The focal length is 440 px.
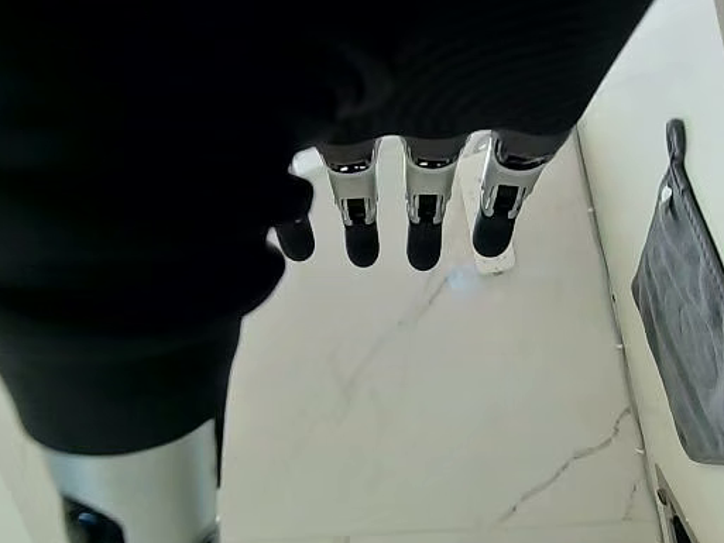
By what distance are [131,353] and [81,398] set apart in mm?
11

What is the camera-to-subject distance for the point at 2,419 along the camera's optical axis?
3.050ft

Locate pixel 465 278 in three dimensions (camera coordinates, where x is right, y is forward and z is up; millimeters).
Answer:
(201, 865, -15)

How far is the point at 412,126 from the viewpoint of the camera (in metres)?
0.09

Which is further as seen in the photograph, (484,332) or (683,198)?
(484,332)

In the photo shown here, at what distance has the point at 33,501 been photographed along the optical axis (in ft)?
3.08

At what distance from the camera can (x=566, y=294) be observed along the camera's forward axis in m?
0.81

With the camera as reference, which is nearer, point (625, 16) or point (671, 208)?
point (625, 16)

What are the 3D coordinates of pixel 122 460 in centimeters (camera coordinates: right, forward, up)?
(-3.6, 6.5, -2.8)

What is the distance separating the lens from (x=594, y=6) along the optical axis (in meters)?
0.07

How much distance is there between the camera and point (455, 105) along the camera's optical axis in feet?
0.28

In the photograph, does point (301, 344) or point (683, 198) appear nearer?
point (683, 198)

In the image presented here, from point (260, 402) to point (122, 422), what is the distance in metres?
0.95

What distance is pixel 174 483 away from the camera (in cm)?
7.0

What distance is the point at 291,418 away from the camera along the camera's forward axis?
95.1cm

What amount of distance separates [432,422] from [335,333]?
0.922 ft

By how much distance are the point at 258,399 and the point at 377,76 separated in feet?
3.15

